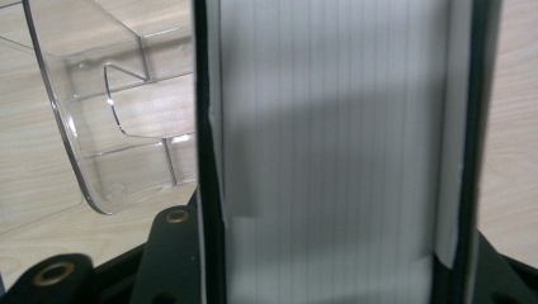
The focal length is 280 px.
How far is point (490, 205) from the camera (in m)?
0.268
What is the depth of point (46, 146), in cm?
26.0
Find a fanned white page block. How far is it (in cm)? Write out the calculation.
Pixel: (329, 67)
Edge pixels: (217, 152), (439, 152)
Apparent size = 439 - 217 = 222 px
Actual size: about 4.7 cm
Distance = focal length * actual size / apparent size = 280 * 4.7 / 222 = 5.9 cm
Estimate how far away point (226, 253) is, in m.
0.061
